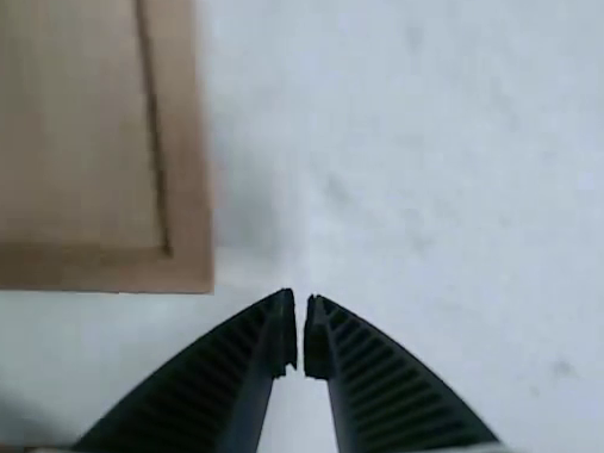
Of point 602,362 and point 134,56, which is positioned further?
point 602,362

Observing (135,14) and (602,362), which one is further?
(602,362)

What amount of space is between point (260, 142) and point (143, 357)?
69 mm

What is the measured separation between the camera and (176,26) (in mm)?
119

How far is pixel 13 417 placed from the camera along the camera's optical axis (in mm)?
156

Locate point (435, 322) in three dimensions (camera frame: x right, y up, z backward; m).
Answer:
(0.038, -0.027, -0.153)

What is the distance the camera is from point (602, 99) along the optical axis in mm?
132

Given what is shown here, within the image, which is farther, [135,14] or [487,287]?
[487,287]

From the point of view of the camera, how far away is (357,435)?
0.281ft

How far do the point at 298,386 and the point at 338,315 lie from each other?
55 mm

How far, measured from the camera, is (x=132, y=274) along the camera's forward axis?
142 millimetres

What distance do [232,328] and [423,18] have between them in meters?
0.080

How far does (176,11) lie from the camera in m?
0.118

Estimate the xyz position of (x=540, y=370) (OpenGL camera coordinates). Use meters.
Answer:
(0.071, -0.043, -0.162)

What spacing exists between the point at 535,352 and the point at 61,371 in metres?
0.135

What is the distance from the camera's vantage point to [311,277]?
146mm

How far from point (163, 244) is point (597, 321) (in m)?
0.125

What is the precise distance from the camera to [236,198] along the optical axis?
0.450 ft

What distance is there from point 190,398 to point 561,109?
0.354ft

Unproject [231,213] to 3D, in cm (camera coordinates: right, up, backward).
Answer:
(-1.8, 0.3, -13.9)

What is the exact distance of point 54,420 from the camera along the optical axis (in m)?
0.157
